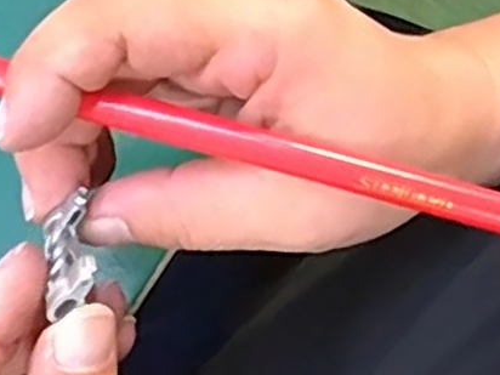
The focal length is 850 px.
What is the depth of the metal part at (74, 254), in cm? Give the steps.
Edges: (70, 194), (75, 309)
True span ≈ 2.6 cm
Span in the image = √((75 - 70)² + (309 - 194)²) = 115 px
Depth = focal length × true span / span in the image = 850 × 2.6 / 115 = 19.2 cm
